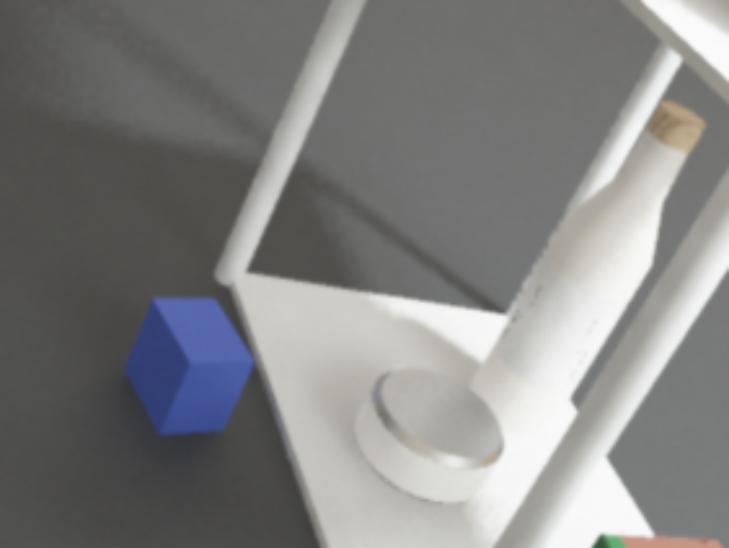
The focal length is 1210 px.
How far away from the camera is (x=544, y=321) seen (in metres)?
0.743

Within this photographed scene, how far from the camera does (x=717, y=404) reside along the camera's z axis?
37.20 inches

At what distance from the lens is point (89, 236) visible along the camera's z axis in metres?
0.785

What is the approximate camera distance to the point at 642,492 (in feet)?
2.614

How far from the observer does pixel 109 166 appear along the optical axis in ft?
2.846

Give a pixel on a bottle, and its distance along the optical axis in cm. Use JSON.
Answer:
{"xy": [582, 283], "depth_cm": 72.3}

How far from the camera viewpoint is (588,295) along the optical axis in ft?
2.381

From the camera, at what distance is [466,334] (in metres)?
0.861

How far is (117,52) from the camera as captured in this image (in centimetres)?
102.8

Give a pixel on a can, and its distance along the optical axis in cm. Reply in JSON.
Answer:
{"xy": [430, 435], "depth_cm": 67.9}
